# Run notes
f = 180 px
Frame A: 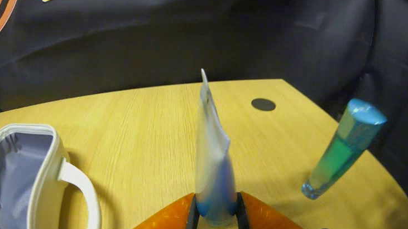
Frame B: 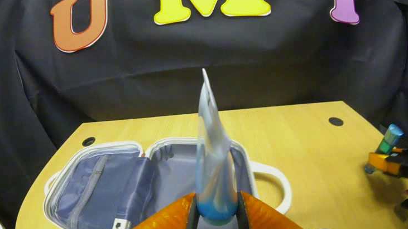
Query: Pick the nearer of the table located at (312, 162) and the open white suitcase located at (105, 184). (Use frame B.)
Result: The open white suitcase
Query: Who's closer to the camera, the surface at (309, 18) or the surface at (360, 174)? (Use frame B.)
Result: The surface at (360, 174)
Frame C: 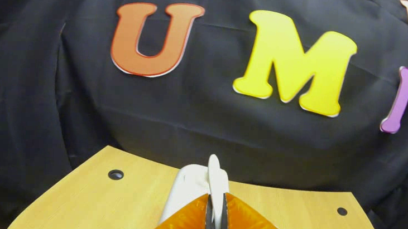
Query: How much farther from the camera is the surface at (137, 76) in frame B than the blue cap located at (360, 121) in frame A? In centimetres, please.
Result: 45.0 centimeters
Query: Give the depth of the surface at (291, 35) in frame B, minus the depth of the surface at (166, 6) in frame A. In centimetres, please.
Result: 12.9 centimeters
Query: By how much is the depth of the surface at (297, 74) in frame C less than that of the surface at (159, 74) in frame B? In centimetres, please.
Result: 10.9 centimeters
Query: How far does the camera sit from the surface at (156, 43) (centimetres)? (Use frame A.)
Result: 38.7 centimeters
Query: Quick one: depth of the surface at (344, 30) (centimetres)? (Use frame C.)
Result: 36.4 centimeters
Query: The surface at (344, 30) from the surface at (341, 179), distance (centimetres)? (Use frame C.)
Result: 64.6 centimeters
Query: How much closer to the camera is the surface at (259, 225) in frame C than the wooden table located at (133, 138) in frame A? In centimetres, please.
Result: 20.4 centimeters
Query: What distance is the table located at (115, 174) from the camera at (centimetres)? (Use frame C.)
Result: 50.5 centimeters
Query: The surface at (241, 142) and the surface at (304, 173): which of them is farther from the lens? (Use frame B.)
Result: The surface at (241, 142)
